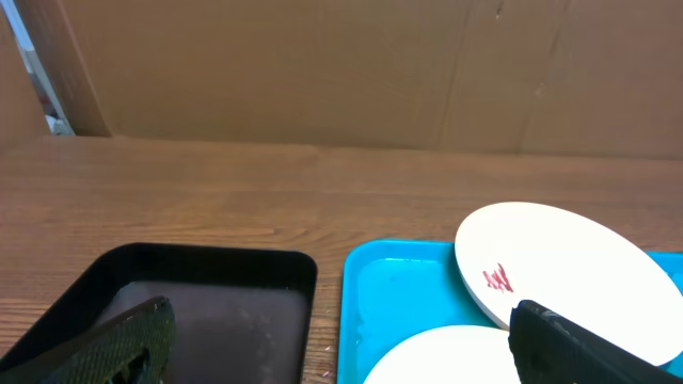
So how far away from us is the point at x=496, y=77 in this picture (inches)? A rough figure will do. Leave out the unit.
22
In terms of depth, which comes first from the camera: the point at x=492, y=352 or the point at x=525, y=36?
point at x=492, y=352
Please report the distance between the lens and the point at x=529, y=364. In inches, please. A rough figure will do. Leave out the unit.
3
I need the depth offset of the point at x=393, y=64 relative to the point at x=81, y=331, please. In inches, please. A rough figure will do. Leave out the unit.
11
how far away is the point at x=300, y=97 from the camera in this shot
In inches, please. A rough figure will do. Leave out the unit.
23
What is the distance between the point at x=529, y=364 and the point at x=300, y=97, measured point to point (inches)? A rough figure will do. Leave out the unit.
22
